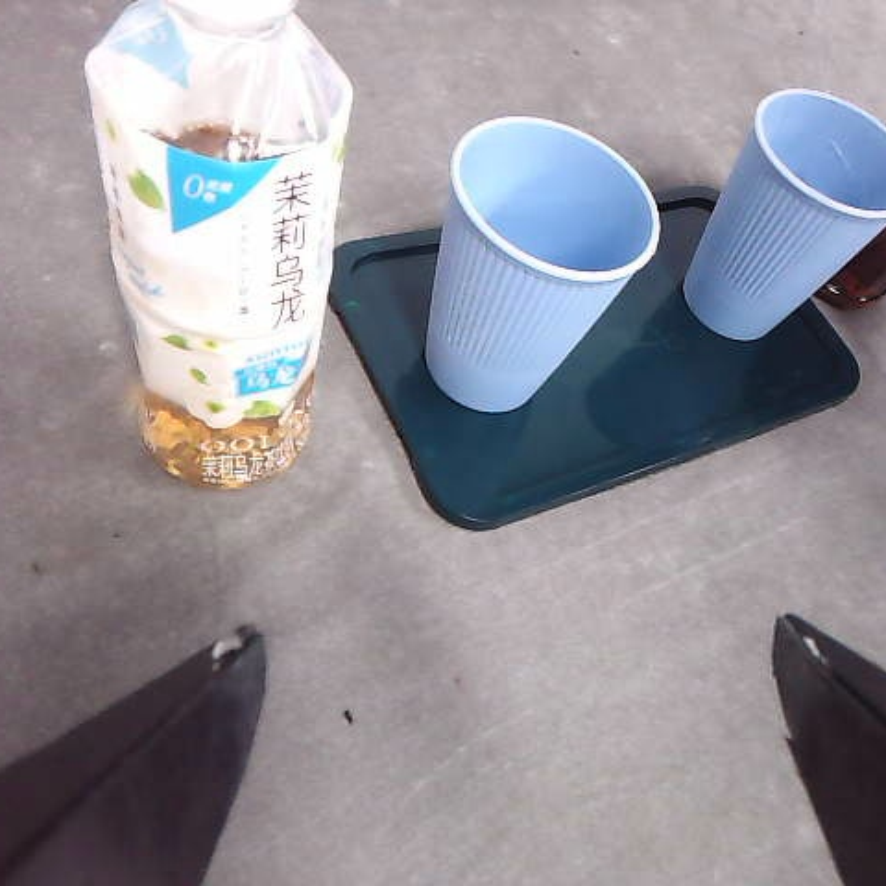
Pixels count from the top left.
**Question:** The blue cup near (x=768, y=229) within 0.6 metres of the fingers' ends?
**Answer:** yes

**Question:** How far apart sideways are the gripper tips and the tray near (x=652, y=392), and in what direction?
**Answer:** 0.065 metres to the right

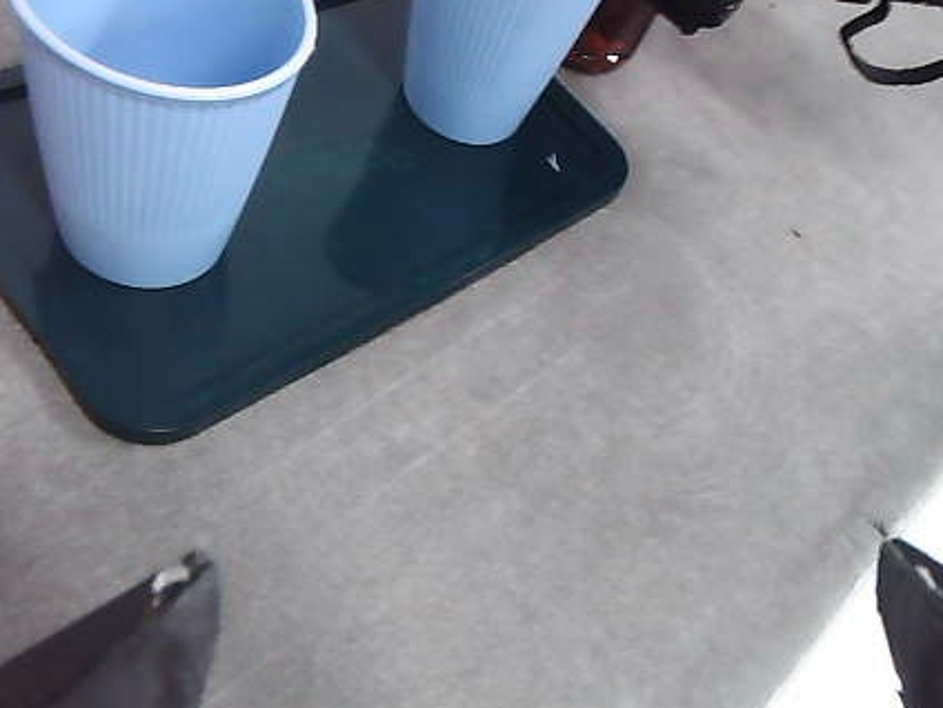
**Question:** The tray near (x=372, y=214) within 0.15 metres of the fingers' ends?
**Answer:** no

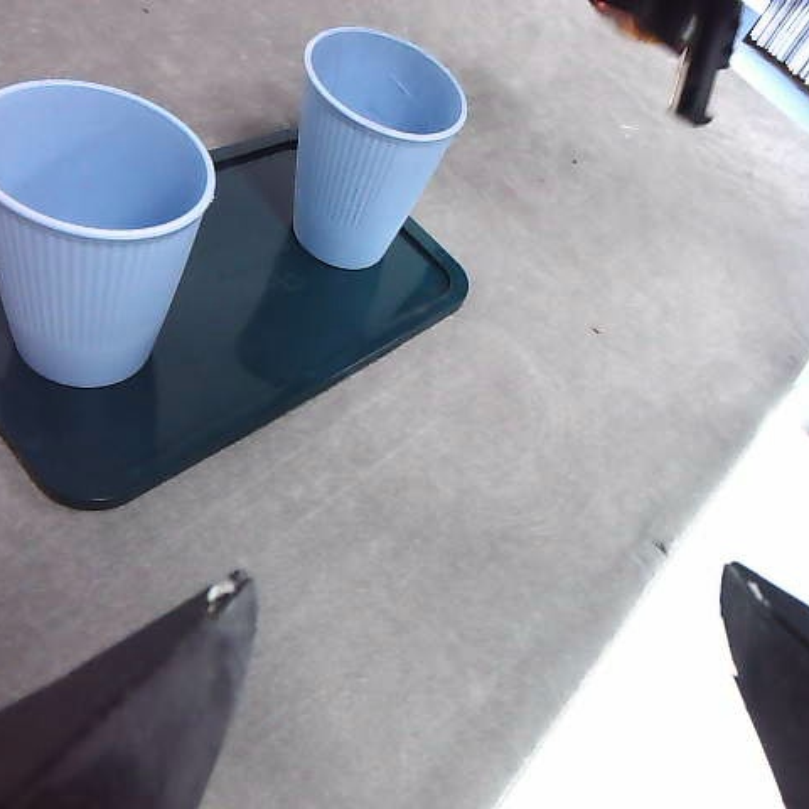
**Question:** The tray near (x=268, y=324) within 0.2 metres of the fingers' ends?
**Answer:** no

